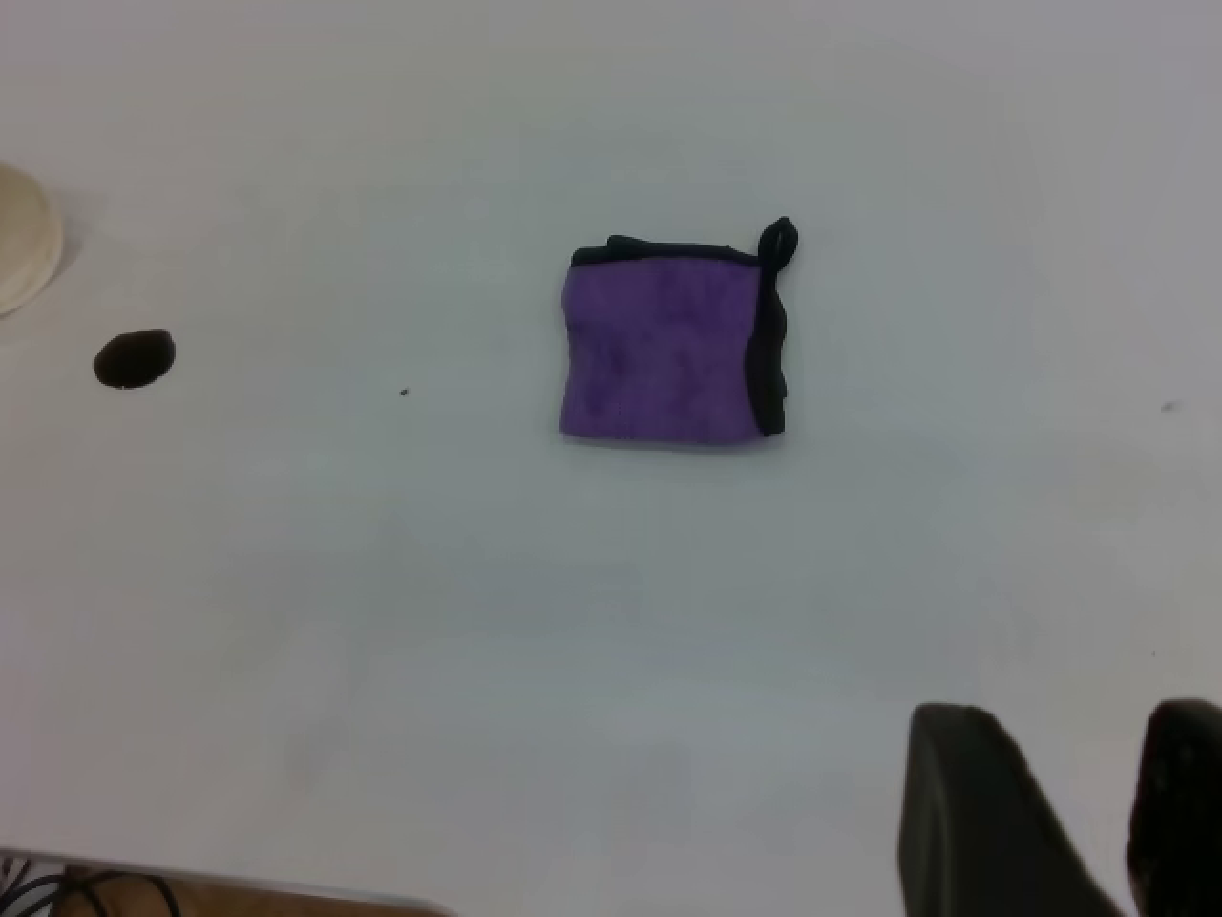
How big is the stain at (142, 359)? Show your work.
Physical size ~ 4.4 cm
Edges: (94, 359), (174, 359)
Apparent size = 174 - 94 = 80 px
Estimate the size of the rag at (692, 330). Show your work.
Physical size ~ 11.2 cm
Edges: (565, 328), (785, 332)
Apparent size = sqrt((785 - 565)**2 + (332 - 328)**2) = 220 px
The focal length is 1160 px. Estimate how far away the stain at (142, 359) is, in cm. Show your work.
Depth = focal length * physical size / apparent size = 1160 * 4.4 / 80 = 63.8 cm
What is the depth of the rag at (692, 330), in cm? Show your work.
Depth = focal length * physical size / apparent size = 1160 * 11.2 / 220 = 59.1 cm
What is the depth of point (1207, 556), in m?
0.509
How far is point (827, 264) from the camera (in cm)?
61.3
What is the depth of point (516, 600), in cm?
52.8
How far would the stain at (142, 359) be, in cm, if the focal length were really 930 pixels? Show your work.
Depth = focal length * physical size / apparent size = 930 * 4.4 / 80 = 51.2 cm
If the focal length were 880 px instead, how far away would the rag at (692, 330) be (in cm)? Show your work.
Depth = focal length * physical size / apparent size = 880 * 11.2 / 220 = 44.8 cm
